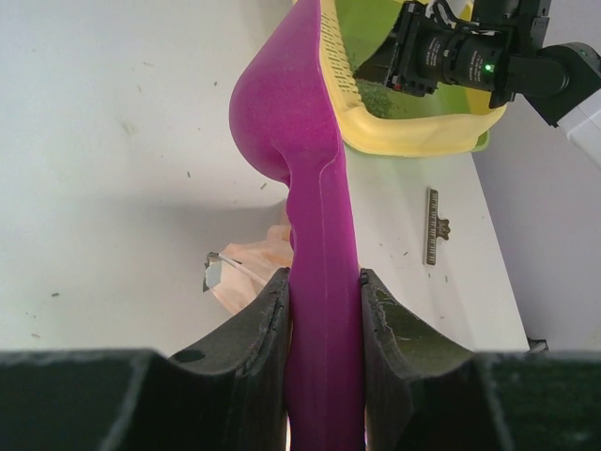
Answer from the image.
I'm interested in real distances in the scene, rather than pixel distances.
From pixel (394,61) to pixel (76,275) it is 413 millimeters.
The distance from the camera to pixel (76,275) is 384 millimeters.
The depth at pixel (404,61) is 466 millimeters.
Between pixel (394,61) and pixel (16,136), the one lying at greater depth is pixel (394,61).
